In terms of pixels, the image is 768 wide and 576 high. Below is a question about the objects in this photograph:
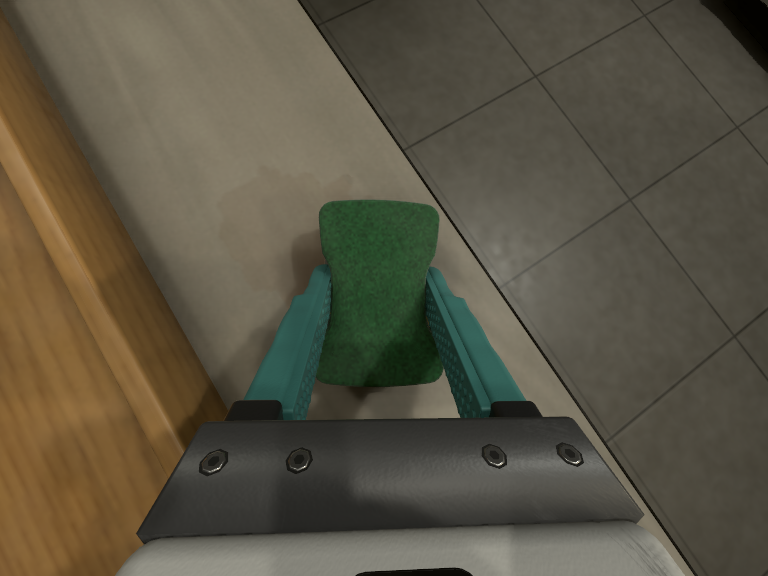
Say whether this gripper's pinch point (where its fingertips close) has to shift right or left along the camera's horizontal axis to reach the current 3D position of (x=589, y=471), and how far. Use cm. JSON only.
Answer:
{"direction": "right", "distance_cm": 4.2}

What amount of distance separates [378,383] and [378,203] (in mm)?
92

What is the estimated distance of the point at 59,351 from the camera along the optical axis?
0.494 ft

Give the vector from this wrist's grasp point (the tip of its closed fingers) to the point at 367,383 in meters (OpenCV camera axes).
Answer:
(-0.004, 0.052, -0.032)

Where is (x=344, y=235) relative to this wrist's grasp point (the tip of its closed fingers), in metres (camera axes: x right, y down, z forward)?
(-0.017, -0.022, -0.021)

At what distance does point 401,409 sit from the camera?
16.6 centimetres

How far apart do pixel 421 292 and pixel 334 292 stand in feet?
0.146

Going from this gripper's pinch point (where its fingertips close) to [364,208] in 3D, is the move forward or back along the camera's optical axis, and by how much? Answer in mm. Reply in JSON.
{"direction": "back", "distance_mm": 19}

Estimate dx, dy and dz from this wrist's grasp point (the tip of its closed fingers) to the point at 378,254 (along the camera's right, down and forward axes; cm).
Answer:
(0.1, -1.2, -2.2)

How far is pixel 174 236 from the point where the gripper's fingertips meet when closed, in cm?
12.7

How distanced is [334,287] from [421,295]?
0.045 metres

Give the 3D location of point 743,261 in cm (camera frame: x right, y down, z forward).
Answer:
(133.7, -9.9, 105.1)

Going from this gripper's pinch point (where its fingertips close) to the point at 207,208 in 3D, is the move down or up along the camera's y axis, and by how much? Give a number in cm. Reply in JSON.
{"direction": "up", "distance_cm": 4.4}

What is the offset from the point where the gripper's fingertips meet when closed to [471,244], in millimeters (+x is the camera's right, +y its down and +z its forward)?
(310, -147, 822)

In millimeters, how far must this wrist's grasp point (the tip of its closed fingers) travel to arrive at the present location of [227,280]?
91

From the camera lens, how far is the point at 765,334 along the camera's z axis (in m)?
1.014

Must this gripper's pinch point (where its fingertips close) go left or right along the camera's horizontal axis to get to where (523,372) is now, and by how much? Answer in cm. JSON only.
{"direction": "right", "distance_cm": 9.0}

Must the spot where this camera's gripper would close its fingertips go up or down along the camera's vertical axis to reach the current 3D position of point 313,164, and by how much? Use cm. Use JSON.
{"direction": "up", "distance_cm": 7.5}

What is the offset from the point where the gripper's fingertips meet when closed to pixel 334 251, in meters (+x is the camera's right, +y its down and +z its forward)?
(-0.022, -0.013, -0.022)

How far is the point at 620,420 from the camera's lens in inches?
36.77
